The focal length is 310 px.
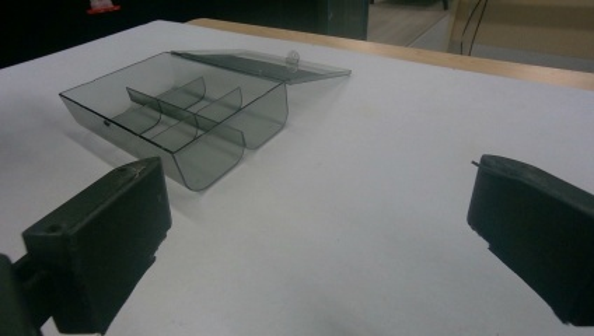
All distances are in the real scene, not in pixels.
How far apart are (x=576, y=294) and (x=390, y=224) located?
0.134 m

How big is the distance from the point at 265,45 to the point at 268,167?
297 mm

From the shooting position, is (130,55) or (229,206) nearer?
(229,206)

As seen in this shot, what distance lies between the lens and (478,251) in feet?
0.573

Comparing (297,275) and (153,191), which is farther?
(297,275)

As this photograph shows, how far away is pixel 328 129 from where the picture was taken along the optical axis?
0.934 feet

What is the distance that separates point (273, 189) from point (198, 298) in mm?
92

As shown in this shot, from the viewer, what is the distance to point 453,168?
0.754ft

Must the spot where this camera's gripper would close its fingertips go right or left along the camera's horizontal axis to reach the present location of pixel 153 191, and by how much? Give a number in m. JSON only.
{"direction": "left", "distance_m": 0.045}

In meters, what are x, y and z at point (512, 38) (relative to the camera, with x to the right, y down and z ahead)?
(0.854, -0.516, 1.190)

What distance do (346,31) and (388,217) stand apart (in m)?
1.808

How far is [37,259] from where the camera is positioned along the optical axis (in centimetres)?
5.3

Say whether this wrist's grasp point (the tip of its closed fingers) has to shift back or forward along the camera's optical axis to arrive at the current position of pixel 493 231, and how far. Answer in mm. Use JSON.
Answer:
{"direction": "back", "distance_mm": 35}

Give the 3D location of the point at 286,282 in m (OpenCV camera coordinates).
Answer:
(-0.005, 0.064, 0.171)

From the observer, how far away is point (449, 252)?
0.176 metres

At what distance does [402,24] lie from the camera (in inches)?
101.75

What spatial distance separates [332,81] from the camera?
14.17 inches

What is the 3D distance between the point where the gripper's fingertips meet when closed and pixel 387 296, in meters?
0.085

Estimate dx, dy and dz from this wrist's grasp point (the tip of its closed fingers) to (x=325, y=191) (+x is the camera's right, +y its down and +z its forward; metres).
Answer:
(0.013, 0.008, 0.112)

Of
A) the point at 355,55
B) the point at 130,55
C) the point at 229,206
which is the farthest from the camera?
the point at 130,55

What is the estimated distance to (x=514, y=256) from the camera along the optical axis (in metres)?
0.073

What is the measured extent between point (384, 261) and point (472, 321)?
0.163 ft

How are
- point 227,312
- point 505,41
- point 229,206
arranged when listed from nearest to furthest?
point 227,312 → point 229,206 → point 505,41

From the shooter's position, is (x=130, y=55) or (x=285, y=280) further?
(x=130, y=55)

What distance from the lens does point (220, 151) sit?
0.234m

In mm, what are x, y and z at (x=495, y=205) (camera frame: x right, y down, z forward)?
(50, 9, 76)

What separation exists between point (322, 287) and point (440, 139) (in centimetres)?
16.8
